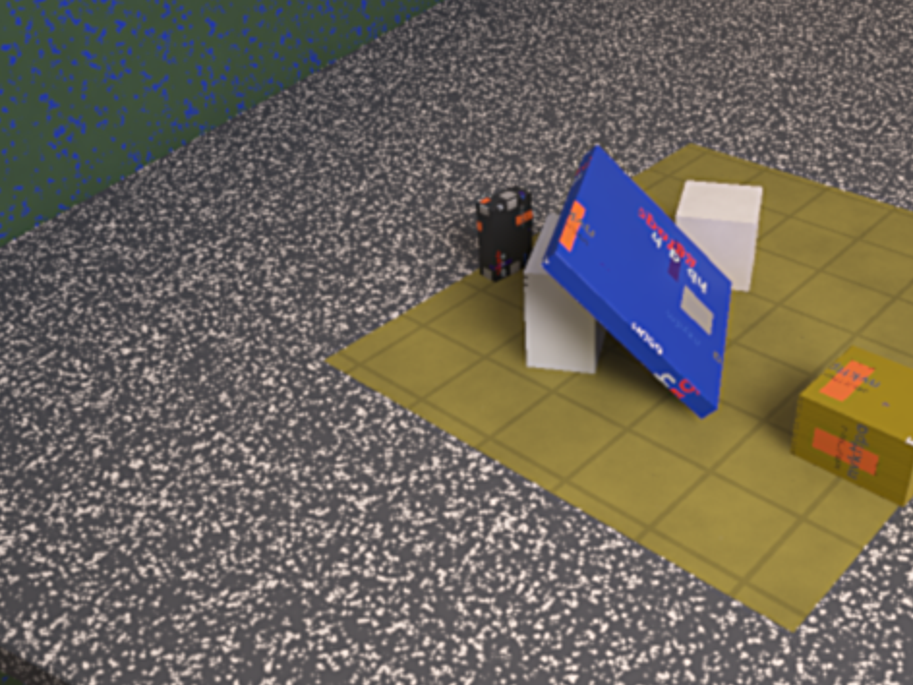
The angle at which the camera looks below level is 35°.
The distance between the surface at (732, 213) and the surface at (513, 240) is 155 mm.
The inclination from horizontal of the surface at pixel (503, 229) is 90°.
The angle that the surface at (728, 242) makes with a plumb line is 0°.
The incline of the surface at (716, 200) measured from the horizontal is 0°.
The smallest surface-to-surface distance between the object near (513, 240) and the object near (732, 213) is 104 mm.
